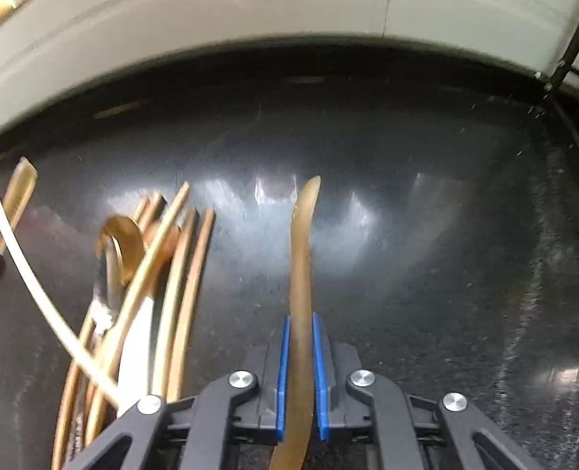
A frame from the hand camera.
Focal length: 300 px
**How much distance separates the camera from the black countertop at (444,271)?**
The image puts the black countertop at (444,271) at a depth of 158 mm.

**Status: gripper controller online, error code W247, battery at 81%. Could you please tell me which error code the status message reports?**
The reported error code is W247.

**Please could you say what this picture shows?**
It shows a robot gripper at a long tan utensil handle over a glossy black surface, with a group of other utensils to the left and a pale wall behind.

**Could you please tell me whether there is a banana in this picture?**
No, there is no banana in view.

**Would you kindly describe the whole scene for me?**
A black gripper with blue-edged fingers is at the bottom of the view, lined up with a long, slim, tan-coloured utensil handle above a shiny black surface. To the left is a cluster of more long, slim utensils, some wooden-looking and at least one with a rounded, spoon-like end. A pale wall runs along the back.

